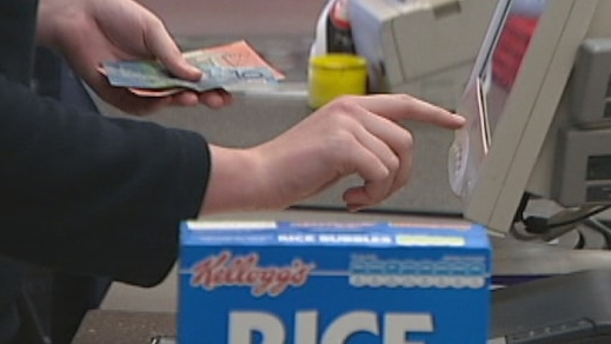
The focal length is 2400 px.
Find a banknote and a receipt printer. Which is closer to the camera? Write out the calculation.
Banknote: at (205, 59), depth ≈ 195.7 cm
Receipt printer: at (426, 22), depth ≈ 235.7 cm
Depths: 195.7 < 235.7
Closer: banknote
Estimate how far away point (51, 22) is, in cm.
187.4
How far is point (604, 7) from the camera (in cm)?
175.5
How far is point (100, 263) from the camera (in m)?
1.56
